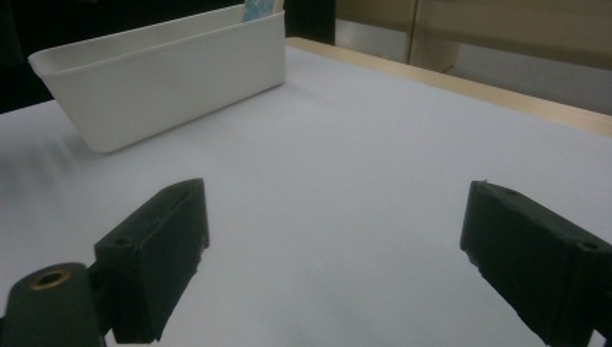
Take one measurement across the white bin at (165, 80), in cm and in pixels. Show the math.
Real span ≈ 25.6 cm
Edges: (60, 104), (285, 52)
Span in the image = √((285 − 60)² + (104 − 52)²) = 231 px
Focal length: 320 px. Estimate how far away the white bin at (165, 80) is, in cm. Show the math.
Depth = focal length × real span ÷ span in the image = 320 × 25.6 ÷ 231 = 35.5 cm
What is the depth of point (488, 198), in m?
0.09
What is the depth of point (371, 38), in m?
2.58
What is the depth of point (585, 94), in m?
1.74
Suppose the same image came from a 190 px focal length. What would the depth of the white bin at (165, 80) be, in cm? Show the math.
Depth = focal length × real span ÷ span in the image = 190 × 25.6 ÷ 231 = 21.1 cm
